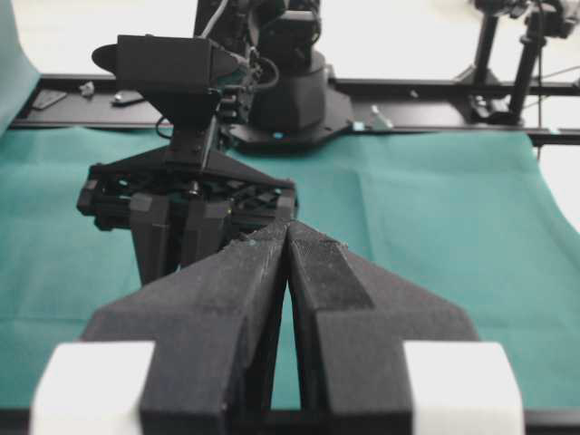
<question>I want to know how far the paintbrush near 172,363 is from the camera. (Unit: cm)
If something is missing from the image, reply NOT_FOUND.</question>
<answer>NOT_FOUND</answer>
<question>Locate a black frame rail with one point. If something is missing from the image, reply NOT_FOUND.</question>
<answer>435,89</answer>
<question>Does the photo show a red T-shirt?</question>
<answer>no</answer>
